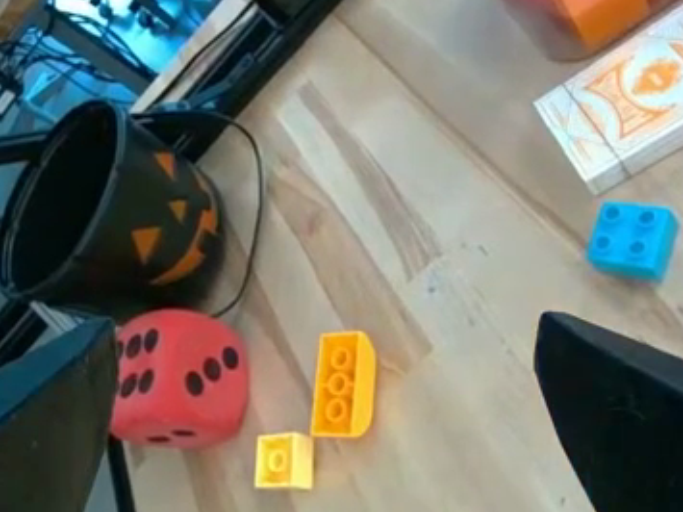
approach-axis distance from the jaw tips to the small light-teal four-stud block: 0.193 meters
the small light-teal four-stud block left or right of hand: right
